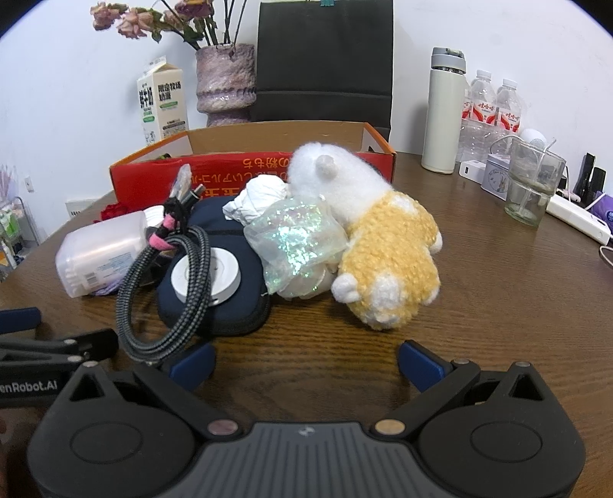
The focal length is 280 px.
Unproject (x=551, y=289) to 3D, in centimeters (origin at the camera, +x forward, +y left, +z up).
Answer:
(19.6, -23.3, -1.2)

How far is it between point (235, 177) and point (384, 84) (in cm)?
33.3

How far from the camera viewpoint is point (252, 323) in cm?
15.9

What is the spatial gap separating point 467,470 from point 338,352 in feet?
0.394

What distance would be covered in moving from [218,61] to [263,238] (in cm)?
48.2

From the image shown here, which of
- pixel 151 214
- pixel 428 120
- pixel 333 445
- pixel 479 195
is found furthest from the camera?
pixel 428 120

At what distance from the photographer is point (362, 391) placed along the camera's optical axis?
5.40 inches

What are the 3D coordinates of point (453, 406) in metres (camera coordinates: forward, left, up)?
(0.067, -0.042, -0.037)

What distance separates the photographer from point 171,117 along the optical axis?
437mm

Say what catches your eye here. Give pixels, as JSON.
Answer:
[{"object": "red box", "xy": [253, 169]}]

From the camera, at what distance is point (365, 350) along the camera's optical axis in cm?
15.8

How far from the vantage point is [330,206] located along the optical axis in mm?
165

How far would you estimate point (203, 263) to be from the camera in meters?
0.141

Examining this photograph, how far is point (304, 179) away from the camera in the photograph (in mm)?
172

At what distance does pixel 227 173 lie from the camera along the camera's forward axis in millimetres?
266

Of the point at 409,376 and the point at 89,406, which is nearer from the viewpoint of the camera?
the point at 89,406

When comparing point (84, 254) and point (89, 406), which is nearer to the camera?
point (89, 406)

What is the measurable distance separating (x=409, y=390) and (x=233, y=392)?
0.302ft
